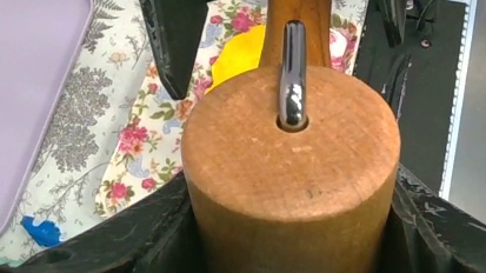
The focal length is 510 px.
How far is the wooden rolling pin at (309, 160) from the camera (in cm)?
8.8
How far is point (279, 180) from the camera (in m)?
0.081
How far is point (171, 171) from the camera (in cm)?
53.8
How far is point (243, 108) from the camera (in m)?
0.093
